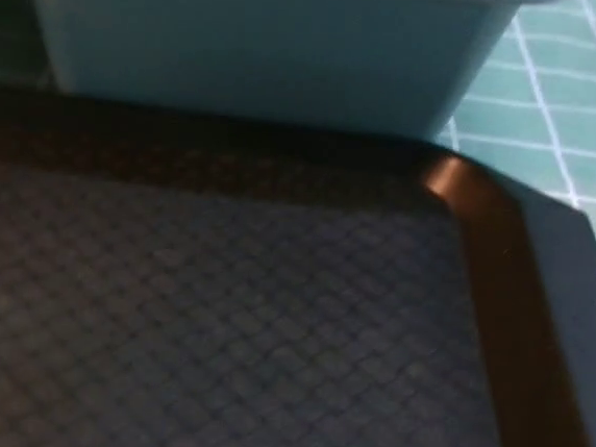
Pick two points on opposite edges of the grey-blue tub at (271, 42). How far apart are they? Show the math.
Real size ≈ 17.9 cm
Edge pixels: (45, 44), (495, 44)
Apparent size = 495 − 45 = 450 px
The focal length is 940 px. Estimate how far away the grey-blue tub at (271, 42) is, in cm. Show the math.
Distance from the camera = focal length × real size ÷ apparent size = 940 × 17.9 ÷ 450 = 37.4 cm
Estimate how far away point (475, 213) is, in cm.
38.0
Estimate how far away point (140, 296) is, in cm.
32.8
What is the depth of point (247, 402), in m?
0.30
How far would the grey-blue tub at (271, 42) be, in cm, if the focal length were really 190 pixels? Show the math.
Distance from the camera = focal length × real size ÷ apparent size = 190 × 17.9 ÷ 450 = 7.6 cm
